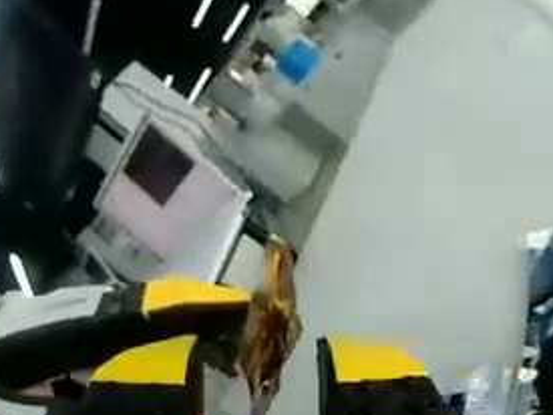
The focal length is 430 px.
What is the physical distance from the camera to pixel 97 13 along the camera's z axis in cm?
337.0

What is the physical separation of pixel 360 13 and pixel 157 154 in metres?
1.738

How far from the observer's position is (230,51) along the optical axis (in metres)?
5.271

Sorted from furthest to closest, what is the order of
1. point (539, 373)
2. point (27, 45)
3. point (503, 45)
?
point (27, 45)
point (503, 45)
point (539, 373)

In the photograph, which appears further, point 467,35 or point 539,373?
point 467,35

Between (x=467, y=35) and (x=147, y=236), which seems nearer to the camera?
(x=467, y=35)

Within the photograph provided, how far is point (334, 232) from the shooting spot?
698 millimetres

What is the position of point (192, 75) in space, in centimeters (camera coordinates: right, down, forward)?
(-108.9, -168.8, 523.2)

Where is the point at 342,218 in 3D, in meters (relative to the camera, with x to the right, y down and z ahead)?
(0.110, 0.019, 0.702)

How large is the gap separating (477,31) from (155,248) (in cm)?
80.9

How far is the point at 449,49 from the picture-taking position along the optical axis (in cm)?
72.8

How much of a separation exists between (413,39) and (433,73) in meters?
0.361

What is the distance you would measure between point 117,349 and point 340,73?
2820mm

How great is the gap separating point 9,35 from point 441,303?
74.4 cm

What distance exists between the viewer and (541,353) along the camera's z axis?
218 millimetres

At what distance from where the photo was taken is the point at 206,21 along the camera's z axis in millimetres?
4726

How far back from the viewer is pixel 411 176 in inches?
22.56

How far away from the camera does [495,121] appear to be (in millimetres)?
441

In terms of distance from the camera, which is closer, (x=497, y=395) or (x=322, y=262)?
(x=497, y=395)

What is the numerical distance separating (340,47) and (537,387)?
269.1cm

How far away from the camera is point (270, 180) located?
12.983 feet

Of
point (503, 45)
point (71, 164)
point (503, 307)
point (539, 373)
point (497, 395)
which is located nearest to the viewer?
point (539, 373)

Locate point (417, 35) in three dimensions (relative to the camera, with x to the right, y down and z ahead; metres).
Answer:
(0.373, -0.439, 1.005)
